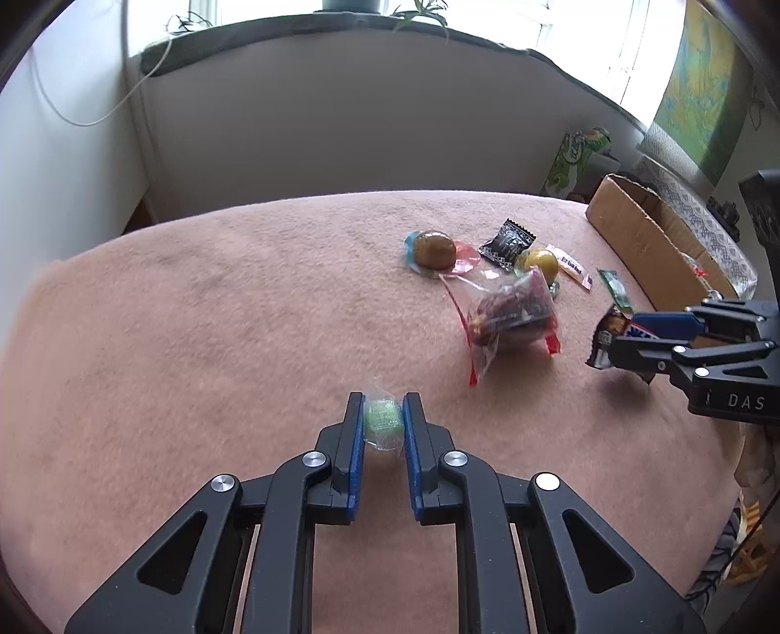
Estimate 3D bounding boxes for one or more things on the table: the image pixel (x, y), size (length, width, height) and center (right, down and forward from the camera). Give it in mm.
clear plastic snack package: [497, 311]; [74, 56, 33]; [56, -7, 156] mm

